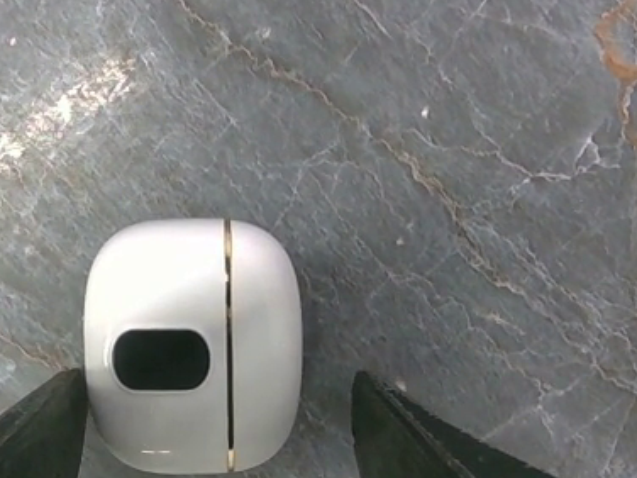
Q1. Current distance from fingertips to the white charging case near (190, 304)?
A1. My estimate: 3.0 cm.

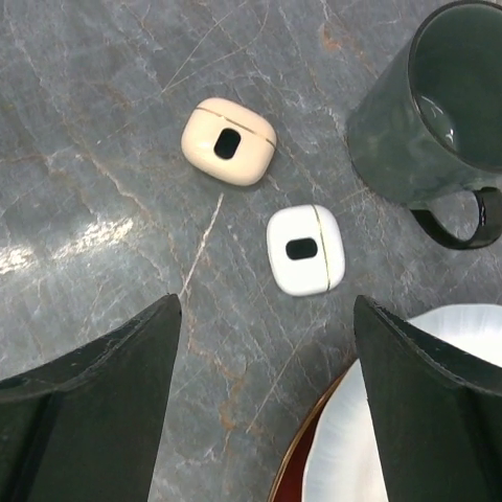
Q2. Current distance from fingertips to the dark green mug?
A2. My estimate: 20.2 cm.

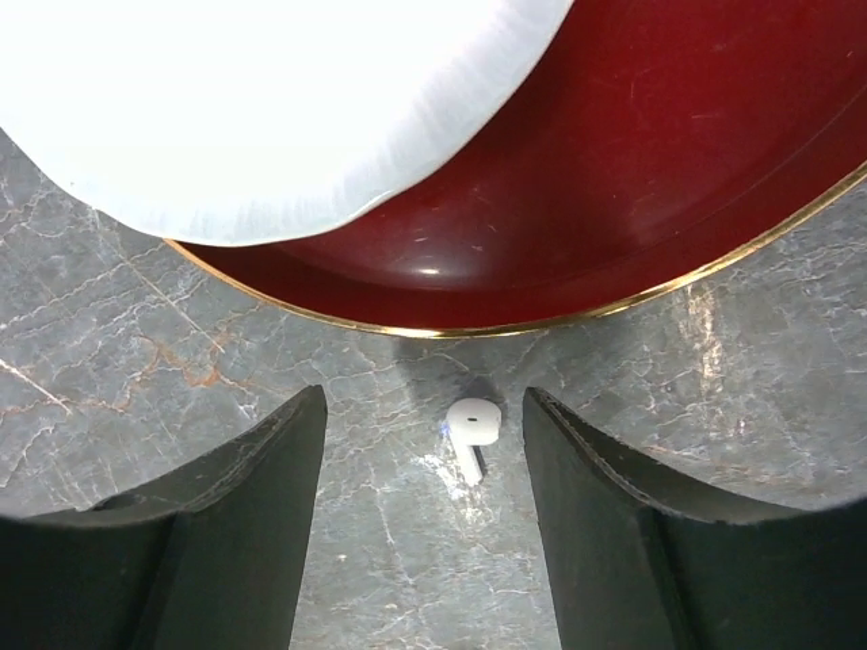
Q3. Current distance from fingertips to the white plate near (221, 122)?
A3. My estimate: 10.2 cm.

